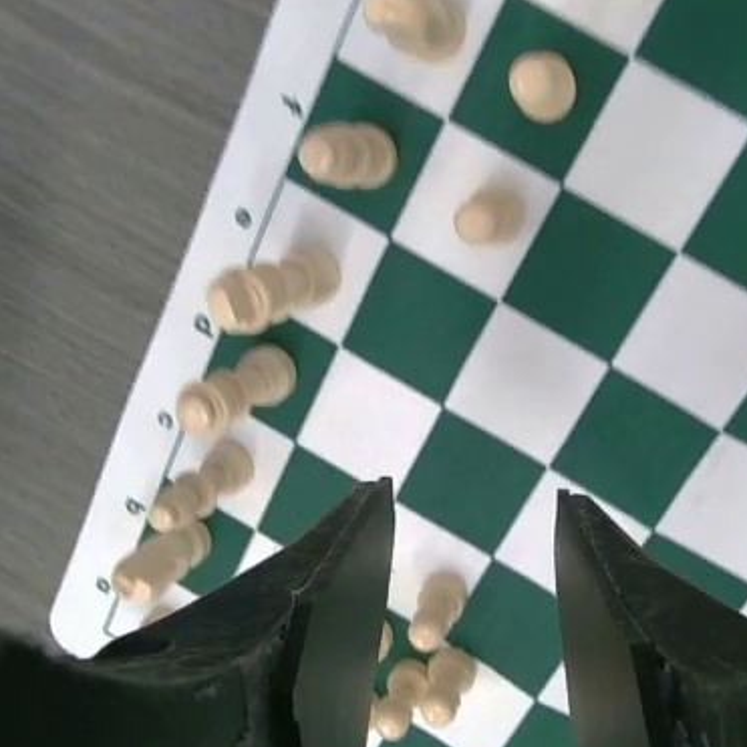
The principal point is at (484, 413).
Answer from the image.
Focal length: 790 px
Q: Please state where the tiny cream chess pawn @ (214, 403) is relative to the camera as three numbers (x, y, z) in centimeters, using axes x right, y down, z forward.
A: -7.1, -0.3, 20.7
